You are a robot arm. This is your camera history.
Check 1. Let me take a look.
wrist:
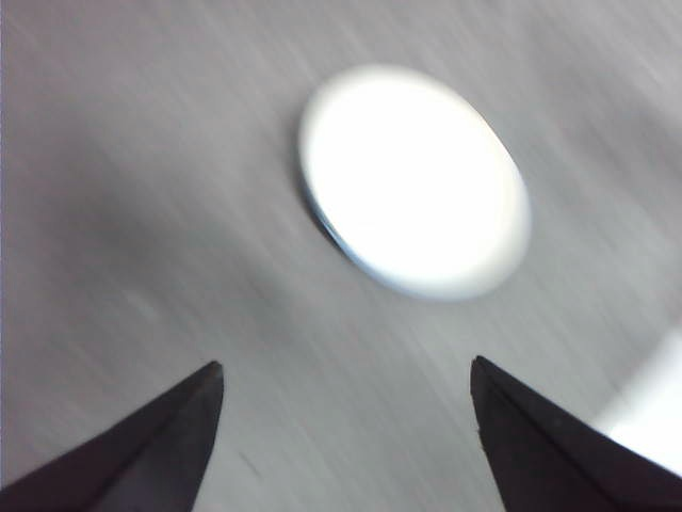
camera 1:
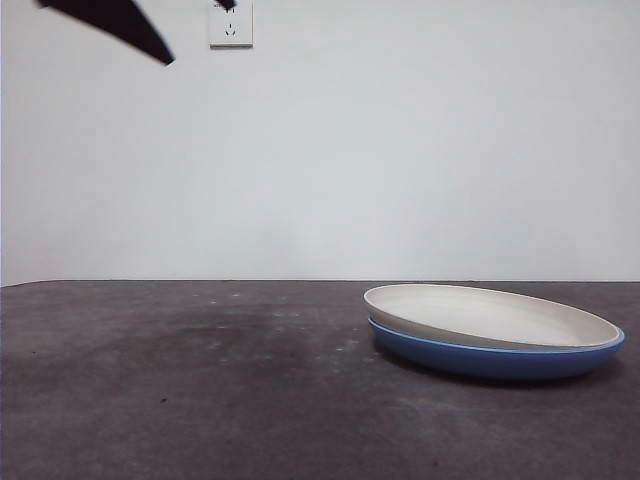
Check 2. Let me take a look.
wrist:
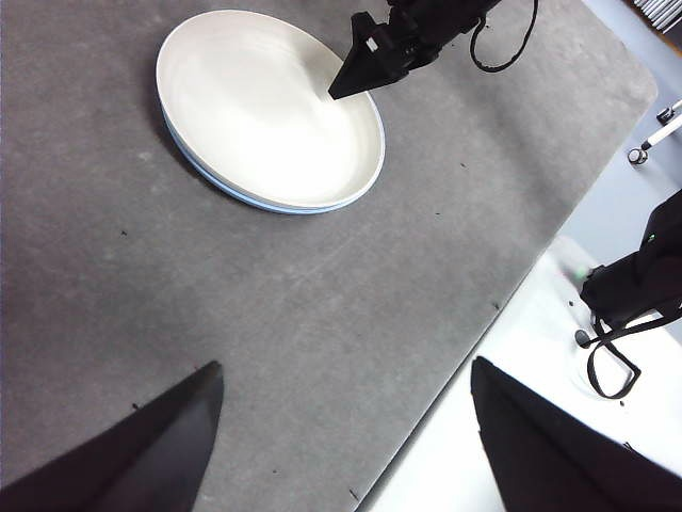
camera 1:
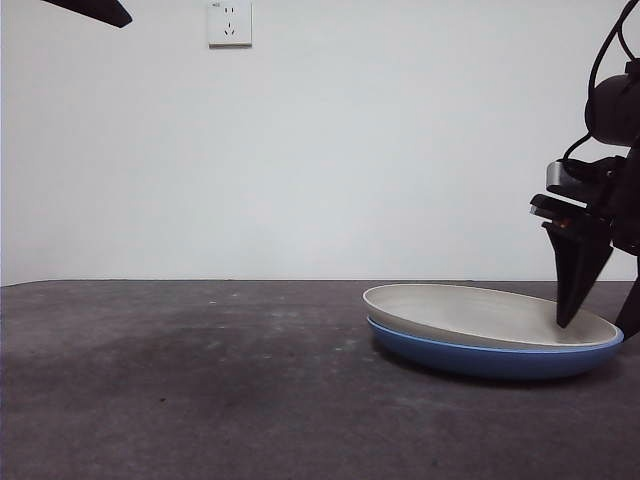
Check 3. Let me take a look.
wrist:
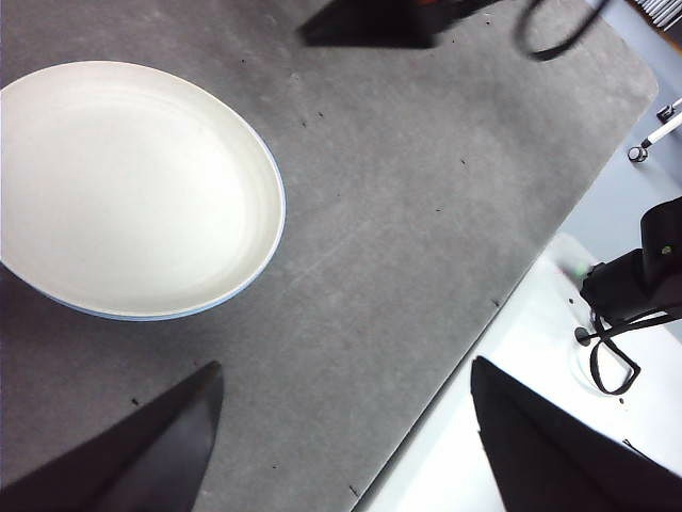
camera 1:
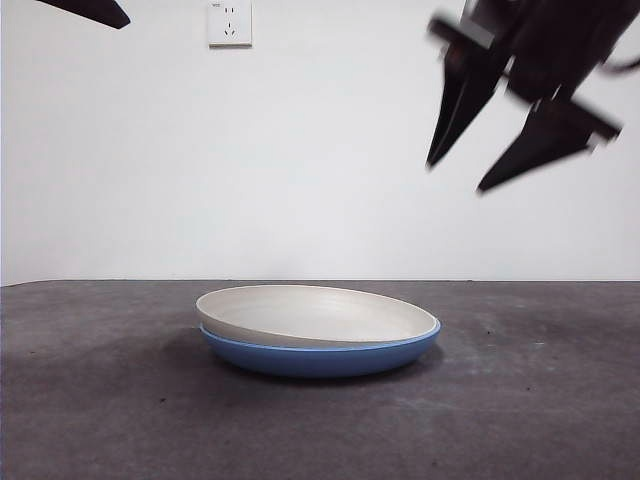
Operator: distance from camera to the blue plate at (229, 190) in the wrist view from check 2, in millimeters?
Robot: 383 mm
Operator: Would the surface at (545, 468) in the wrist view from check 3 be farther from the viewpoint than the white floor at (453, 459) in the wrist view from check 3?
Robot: no
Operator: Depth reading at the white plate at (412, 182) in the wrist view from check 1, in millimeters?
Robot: 440 mm
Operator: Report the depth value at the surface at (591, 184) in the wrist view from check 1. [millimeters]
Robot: 507 mm
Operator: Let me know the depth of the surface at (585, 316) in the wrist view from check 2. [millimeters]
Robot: 505 mm
